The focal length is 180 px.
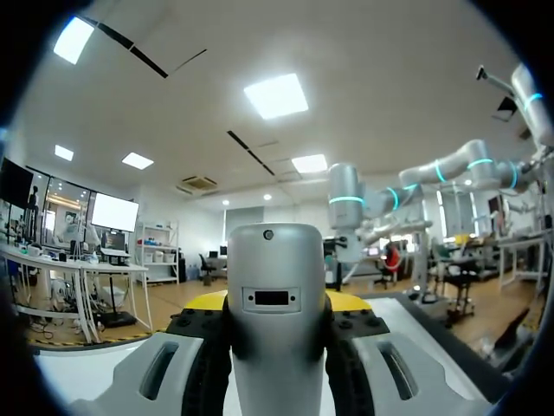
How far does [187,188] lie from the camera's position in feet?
14.709

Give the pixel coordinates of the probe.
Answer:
(275,313)

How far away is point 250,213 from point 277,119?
4.060m

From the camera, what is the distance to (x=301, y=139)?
2.710m

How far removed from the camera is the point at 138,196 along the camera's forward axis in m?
3.785

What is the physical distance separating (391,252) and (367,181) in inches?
72.82

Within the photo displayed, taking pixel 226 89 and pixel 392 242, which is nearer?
pixel 226 89

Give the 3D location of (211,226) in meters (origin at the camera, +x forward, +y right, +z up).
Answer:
(6.085, -2.427, -0.433)

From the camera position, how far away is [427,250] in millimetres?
1674

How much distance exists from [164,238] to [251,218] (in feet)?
9.351

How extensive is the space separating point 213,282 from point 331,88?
17.862 feet

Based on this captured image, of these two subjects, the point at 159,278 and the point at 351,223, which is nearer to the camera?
the point at 351,223

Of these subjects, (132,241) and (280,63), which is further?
(132,241)

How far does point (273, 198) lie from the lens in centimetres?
530.5

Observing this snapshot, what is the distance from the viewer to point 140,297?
7.699ft

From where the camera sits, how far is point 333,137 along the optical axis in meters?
2.627

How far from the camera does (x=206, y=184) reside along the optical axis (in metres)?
4.296

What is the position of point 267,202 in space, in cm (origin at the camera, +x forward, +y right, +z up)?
(557.2, -43.1, 36.0)
